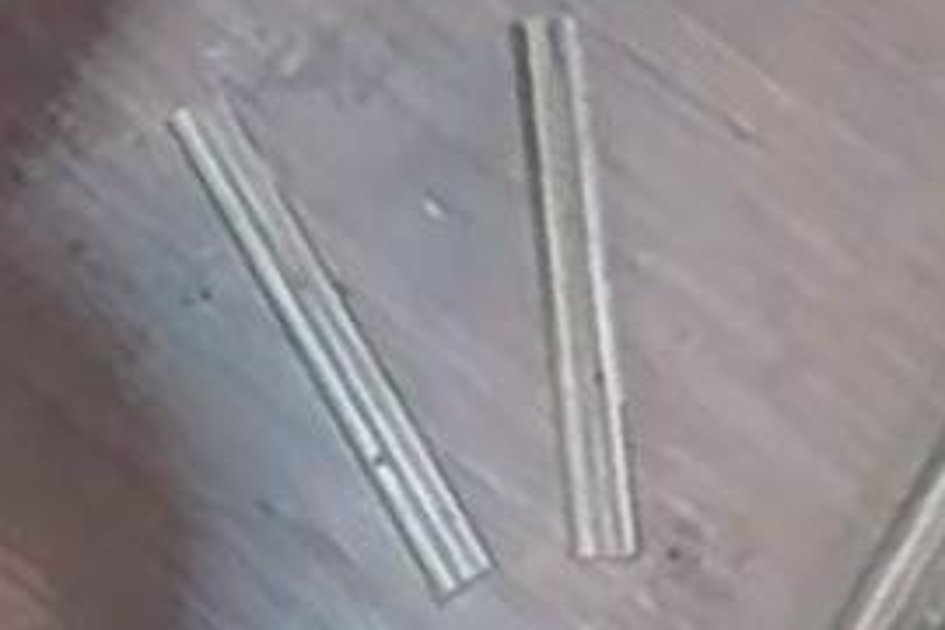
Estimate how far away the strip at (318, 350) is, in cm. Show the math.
Endpoints: (193, 106), (469, 588)
Real size ≈ 15.7 cm
Apparent size = √((469 − 193)² + (588 − 106)²) = 555 px
Focal length ≈ 2250 px
Depth = focal length × real size ÷ apparent size = 2250 × 15.7 ÷ 555 = 63.6 cm
